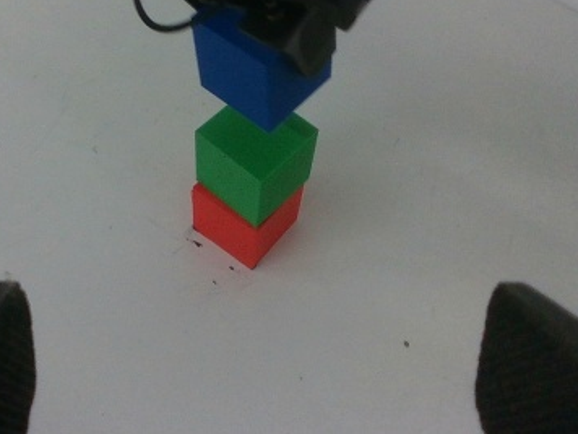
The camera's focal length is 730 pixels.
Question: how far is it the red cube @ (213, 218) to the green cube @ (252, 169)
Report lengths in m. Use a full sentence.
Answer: The direct distance between the red cube @ (213, 218) and the green cube @ (252, 169) works out to 0.077 m.

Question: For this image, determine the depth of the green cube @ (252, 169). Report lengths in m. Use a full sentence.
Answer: The distance from the camera to the green cube @ (252, 169) is 0.388 m.

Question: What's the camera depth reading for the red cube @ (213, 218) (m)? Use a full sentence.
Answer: The z-distance from the camera to the red cube @ (213, 218) is 0.455 m.

